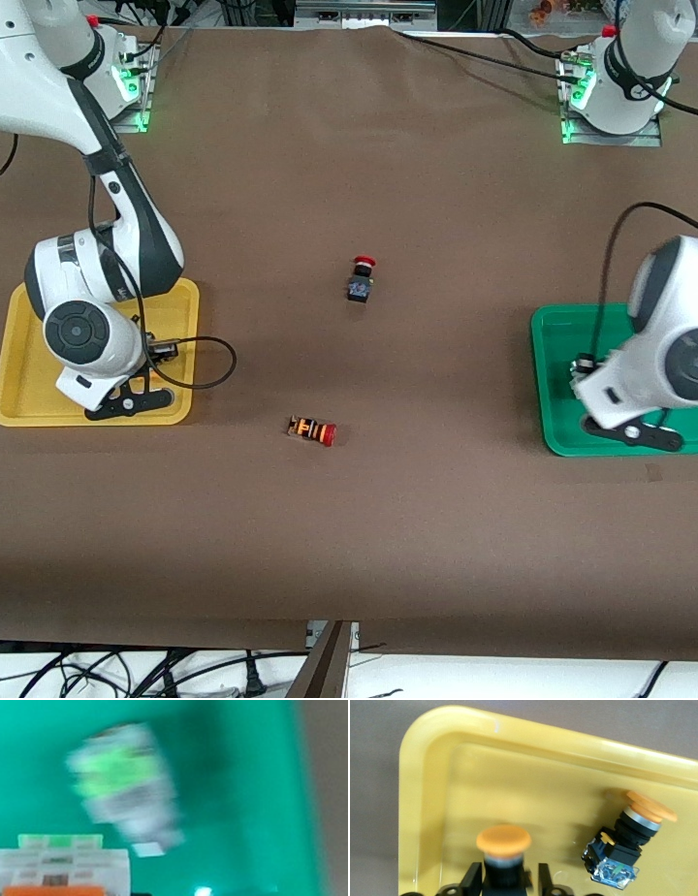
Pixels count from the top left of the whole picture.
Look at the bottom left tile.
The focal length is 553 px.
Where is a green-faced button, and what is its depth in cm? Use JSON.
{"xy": [124, 782], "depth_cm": 26.3}
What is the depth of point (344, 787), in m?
0.285
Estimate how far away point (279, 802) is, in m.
0.263
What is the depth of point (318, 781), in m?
0.285
